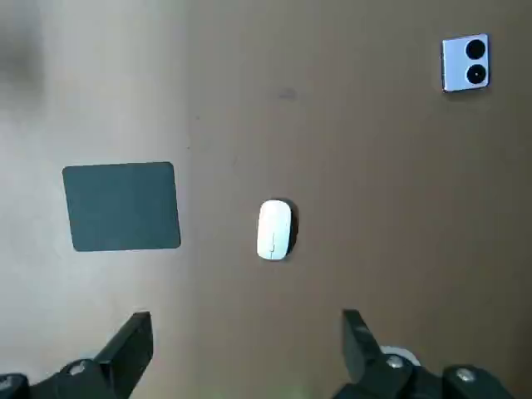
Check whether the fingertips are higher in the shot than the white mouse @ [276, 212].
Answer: No.
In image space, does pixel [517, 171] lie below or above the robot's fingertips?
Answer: In the 2D image, pixel [517, 171] is above the robot's fingertips.
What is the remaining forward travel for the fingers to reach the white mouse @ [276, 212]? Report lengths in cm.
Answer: Looking down the gripper's axis, the fingertips are behind the white mouse @ [276, 212] by 42.2 centimeters.
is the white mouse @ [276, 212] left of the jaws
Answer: No
